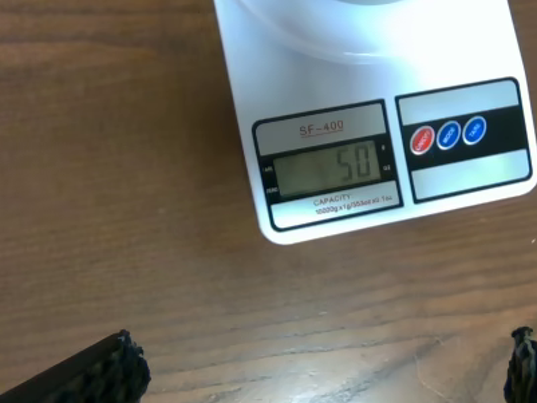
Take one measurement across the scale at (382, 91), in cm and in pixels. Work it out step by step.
Actual size ≈ 15.0 cm
Opposite edges: (236, 110), (520, 54)
Apparent size = √((520 − 236)² + (110 − 54)²) = 289 px
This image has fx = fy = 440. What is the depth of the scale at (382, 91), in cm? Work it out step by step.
Distance from the camera = focal length × actual size / apparent size = 440 × 15.0 / 289 = 22.8 cm
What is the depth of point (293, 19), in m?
0.206
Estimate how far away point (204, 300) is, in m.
0.222
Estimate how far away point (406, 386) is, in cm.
23.0
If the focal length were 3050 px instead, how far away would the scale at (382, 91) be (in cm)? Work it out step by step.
Distance from the camera = focal length × actual size / apparent size = 3050 × 15.0 / 289 = 158.3 cm
